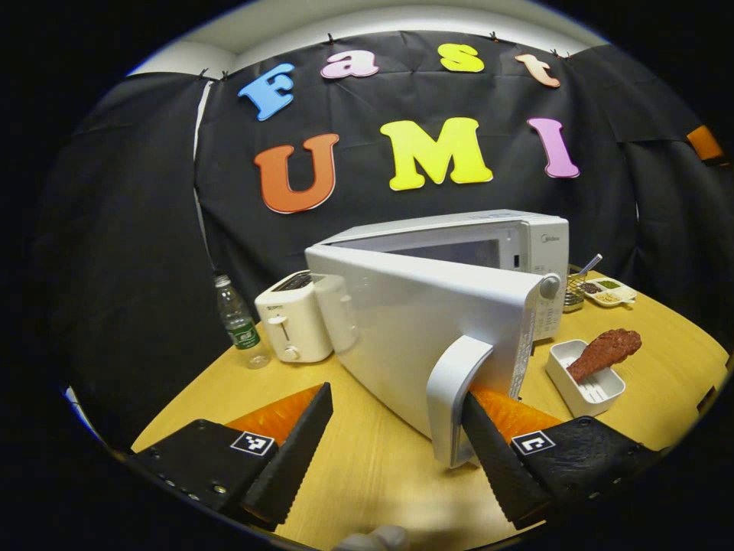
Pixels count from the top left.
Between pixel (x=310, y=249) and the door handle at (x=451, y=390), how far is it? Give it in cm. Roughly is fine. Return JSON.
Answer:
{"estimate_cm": 30}
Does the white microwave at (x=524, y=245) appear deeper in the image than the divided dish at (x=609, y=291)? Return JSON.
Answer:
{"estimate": false}
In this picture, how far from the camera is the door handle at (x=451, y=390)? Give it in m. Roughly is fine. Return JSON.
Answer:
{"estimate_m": 0.11}
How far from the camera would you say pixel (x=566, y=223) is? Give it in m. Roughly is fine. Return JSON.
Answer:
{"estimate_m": 0.26}
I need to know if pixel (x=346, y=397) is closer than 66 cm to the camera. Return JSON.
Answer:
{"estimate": true}
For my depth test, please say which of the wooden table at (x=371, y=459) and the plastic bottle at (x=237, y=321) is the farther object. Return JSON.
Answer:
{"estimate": "plastic bottle"}
